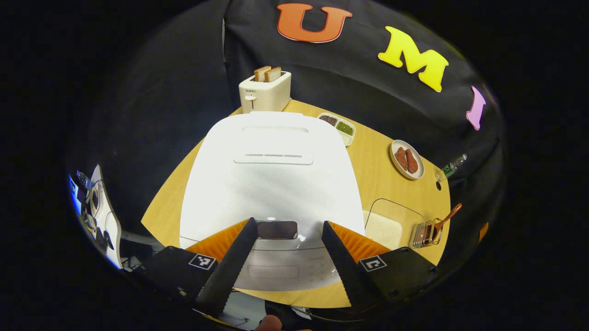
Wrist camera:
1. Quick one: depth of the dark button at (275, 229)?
13.8cm.
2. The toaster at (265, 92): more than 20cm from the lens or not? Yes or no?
Yes.
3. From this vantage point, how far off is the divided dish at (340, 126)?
49.7cm.
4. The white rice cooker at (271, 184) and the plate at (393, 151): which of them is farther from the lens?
The plate.
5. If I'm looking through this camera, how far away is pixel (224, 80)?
55.0cm.
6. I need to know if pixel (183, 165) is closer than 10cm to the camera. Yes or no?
No.
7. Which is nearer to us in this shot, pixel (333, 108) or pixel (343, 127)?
Pixel (343, 127).
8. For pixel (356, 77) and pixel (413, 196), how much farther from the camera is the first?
9.7cm.
